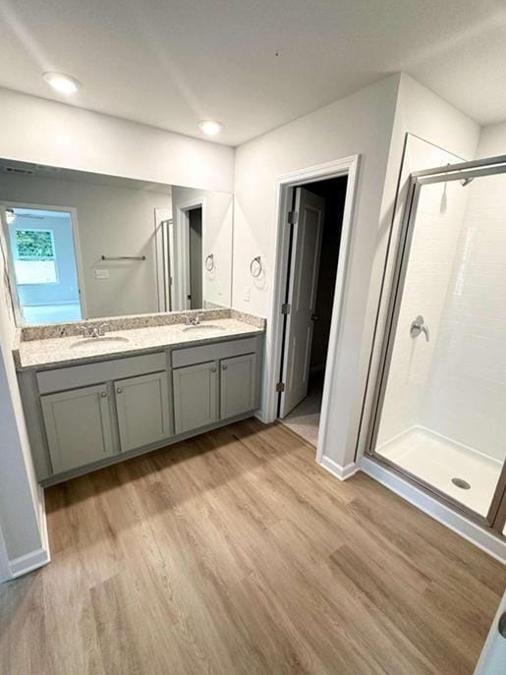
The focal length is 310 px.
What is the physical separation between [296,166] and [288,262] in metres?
0.68

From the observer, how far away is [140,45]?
1396 millimetres

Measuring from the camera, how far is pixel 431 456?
252 cm

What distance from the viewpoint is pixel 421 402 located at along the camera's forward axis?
9.21 feet

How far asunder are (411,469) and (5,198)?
3.32m

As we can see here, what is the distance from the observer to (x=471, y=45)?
1.41 m

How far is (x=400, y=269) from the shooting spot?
6.65 feet

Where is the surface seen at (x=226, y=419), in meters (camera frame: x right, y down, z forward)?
(-0.24, 0.73, 2.76)

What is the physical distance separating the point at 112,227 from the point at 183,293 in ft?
2.55

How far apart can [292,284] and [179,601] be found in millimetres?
2134

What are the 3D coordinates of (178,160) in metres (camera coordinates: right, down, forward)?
(-0.60, -1.42, 2.47)

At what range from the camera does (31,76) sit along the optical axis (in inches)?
64.6

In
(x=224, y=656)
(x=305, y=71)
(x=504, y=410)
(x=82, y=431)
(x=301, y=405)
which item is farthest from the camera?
(x=301, y=405)

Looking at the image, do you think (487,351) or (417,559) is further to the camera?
(487,351)

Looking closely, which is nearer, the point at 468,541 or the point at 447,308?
the point at 468,541

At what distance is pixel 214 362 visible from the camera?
2511 millimetres

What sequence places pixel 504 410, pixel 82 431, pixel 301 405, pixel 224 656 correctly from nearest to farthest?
pixel 224 656 → pixel 82 431 → pixel 504 410 → pixel 301 405

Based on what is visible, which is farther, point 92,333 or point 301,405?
point 301,405

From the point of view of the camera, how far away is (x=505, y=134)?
7.16 ft

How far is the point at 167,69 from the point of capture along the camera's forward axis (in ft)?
5.18

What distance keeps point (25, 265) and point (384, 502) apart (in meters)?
2.96

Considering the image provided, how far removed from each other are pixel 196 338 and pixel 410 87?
1.97m

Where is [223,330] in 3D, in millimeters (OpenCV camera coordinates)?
(-261, -58, 2685)
